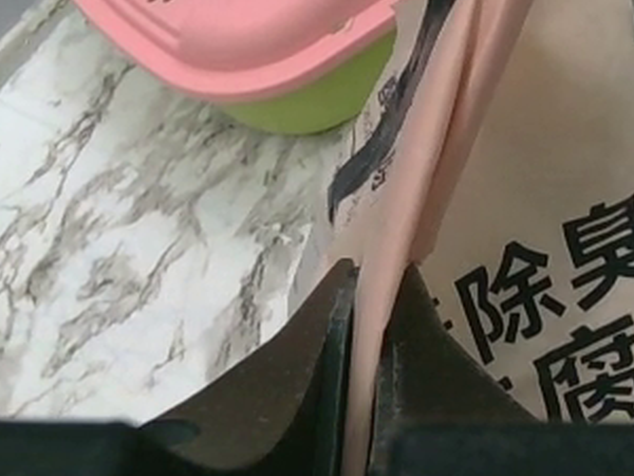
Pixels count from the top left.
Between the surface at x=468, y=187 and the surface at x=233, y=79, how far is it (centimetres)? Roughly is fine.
Approx. 23 cm
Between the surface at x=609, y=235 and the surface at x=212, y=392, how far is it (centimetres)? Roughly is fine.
Approx. 11 cm
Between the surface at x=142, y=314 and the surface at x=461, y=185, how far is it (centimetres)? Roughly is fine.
Approx. 30 cm
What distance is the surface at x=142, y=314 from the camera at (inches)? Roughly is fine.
Approx. 17 in
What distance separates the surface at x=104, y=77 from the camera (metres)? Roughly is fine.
Approx. 0.52 m
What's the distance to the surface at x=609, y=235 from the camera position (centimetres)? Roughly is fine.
Approx. 17 cm
